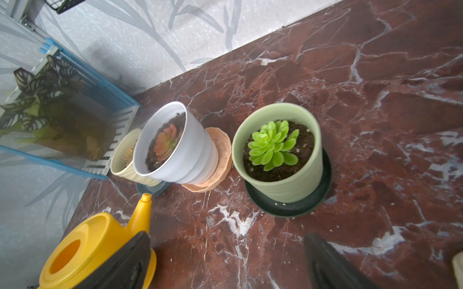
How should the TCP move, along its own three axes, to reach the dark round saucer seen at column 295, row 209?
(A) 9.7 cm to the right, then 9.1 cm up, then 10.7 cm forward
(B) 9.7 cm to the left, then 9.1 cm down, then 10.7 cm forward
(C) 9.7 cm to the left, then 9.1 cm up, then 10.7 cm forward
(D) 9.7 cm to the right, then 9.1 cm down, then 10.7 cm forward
(D) 9.7 cm to the right, then 9.1 cm down, then 10.7 cm forward
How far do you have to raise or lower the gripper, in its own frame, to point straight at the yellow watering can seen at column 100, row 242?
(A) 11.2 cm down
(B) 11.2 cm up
(A) 11.2 cm down
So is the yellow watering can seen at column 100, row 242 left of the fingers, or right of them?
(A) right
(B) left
(B) left
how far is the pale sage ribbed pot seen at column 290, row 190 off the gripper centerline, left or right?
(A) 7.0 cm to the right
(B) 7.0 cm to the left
(A) 7.0 cm to the right
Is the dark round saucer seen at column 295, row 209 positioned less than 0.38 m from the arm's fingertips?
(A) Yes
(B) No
(A) Yes
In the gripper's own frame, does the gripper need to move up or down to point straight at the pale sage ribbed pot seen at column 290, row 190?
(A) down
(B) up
(A) down
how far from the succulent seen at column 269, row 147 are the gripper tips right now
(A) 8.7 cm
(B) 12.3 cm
(B) 12.3 cm
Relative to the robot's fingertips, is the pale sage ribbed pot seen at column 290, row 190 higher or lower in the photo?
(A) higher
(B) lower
(A) higher
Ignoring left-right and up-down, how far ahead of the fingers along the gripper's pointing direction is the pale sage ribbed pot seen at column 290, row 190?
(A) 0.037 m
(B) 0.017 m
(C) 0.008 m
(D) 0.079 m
(D) 0.079 m
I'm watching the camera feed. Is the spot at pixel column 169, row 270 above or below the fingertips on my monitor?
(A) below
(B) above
(A) below
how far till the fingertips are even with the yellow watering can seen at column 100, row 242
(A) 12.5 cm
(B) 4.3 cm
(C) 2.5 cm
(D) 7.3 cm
(D) 7.3 cm
